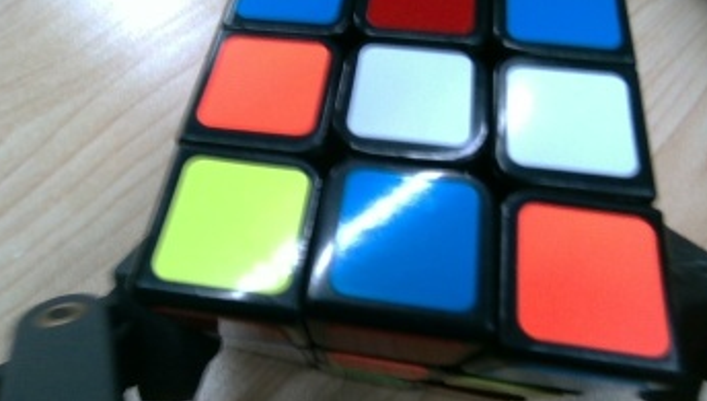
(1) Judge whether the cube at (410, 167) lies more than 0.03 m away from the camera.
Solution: Yes.
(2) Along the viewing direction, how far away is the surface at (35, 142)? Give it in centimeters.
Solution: Looks like 12.0 cm.
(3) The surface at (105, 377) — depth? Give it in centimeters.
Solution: It's 5.1 cm away.
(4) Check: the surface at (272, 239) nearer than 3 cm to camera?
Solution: No.
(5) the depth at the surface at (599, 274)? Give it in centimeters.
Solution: That's 5.3 cm.
